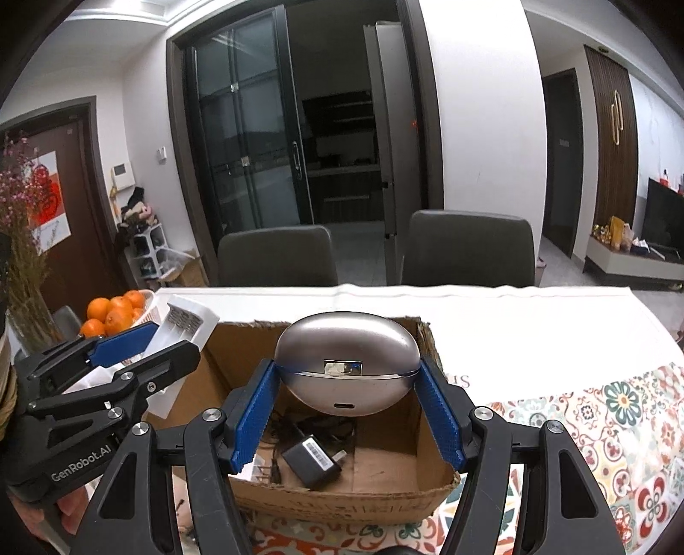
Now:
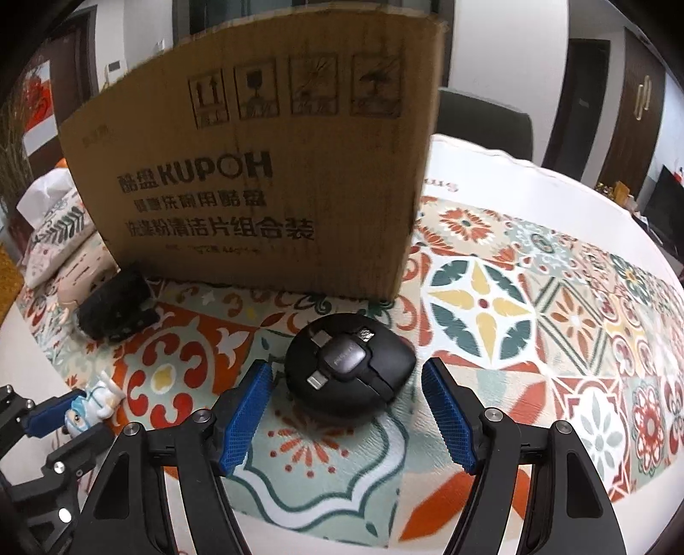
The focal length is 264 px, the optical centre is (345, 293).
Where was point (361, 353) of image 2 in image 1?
out of view
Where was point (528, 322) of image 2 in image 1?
[512, 509]
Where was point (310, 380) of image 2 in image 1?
out of view
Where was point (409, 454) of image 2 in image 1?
out of view
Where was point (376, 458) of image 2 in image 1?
out of view
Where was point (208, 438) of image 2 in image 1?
on the gripper
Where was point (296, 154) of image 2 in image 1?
[366, 517]
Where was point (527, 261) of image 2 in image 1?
hidden
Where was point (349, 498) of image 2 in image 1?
out of view
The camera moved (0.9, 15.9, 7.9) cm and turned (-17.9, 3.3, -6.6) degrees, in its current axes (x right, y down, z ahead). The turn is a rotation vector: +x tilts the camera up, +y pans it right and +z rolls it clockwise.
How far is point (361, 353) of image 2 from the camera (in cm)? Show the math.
Match in image 1: out of view, so can't triangulate
Depth by eye ~ 10.9 cm
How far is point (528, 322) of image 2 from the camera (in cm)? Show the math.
Match in image 1: (512, 509)
Lens distortion: too large to triangulate
Depth by eye ~ 15.1 cm
